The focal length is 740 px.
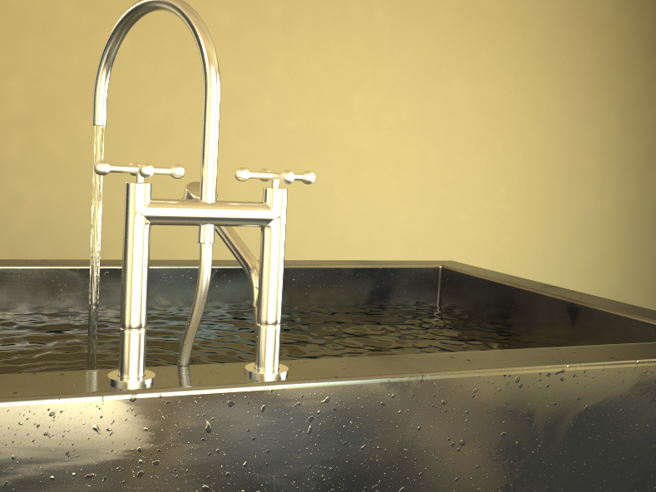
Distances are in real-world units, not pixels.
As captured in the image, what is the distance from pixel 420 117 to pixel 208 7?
1.50 metres

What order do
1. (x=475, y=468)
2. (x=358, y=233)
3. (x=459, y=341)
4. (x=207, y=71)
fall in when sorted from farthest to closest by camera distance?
(x=358, y=233), (x=459, y=341), (x=475, y=468), (x=207, y=71)

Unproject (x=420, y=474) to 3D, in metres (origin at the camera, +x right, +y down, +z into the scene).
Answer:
(0.12, 0.29, 0.96)

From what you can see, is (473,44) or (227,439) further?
(473,44)

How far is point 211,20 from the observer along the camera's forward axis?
4.11m

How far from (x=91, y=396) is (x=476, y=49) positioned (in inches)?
176

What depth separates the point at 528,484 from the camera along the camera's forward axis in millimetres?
1029

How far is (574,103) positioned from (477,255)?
1.28 m

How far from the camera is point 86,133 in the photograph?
154 inches

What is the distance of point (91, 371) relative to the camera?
86cm

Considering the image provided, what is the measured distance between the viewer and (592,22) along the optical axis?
517cm

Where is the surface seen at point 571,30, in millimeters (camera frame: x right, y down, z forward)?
(1675, -1486, 5100)

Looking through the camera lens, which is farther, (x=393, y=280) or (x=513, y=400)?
(x=393, y=280)

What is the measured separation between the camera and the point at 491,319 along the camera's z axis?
6.13 feet

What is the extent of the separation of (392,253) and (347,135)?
815 millimetres

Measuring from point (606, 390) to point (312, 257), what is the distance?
3.50m

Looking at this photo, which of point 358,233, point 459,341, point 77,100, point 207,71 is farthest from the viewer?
point 358,233

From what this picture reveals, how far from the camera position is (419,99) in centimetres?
470

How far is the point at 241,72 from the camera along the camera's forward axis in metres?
4.22

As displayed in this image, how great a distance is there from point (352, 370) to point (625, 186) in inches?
198

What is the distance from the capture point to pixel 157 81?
4035 mm

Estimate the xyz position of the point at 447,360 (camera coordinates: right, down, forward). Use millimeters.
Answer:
(162, 155, 1019)

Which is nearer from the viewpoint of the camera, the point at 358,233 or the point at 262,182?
the point at 262,182
